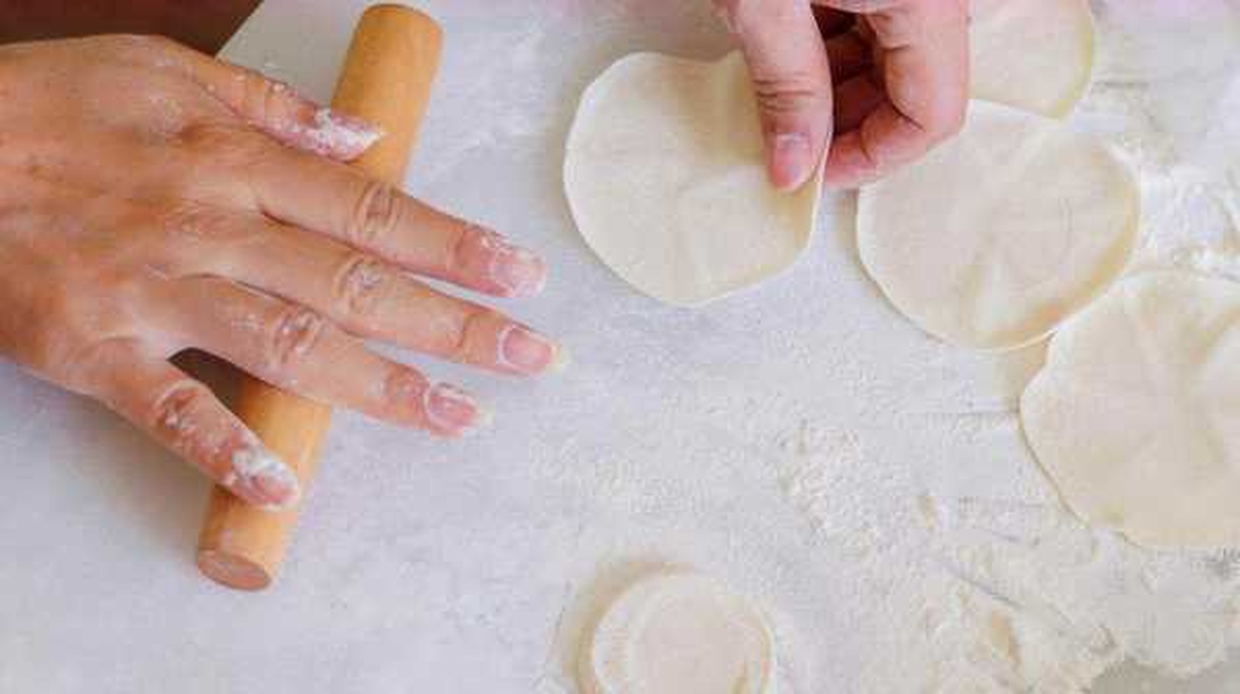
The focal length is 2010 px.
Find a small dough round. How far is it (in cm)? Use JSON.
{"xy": [999, 230], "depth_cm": 53.2}
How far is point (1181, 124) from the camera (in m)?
0.561
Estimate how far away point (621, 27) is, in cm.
57.7
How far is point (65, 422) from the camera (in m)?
0.517
